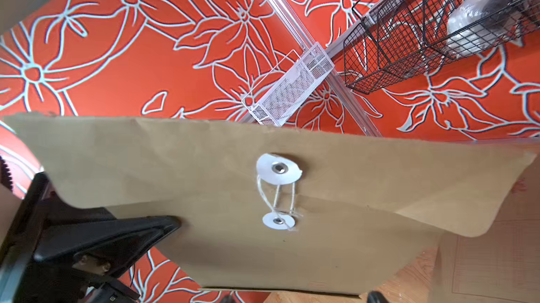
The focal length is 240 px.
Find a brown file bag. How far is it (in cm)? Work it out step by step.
Position in the image: (337, 184)
Endpoints: (60, 197), (494, 218)
Apparent size = sqrt((494 - 60)^2 + (218 - 197)^2) = 435 px
True size ≈ 22.3 cm
Depth = focal length * true size / apparent size = 240 * 22.3 / 435 = 12.3 cm
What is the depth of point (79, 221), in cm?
16.9
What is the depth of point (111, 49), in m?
0.622
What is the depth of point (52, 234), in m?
0.158
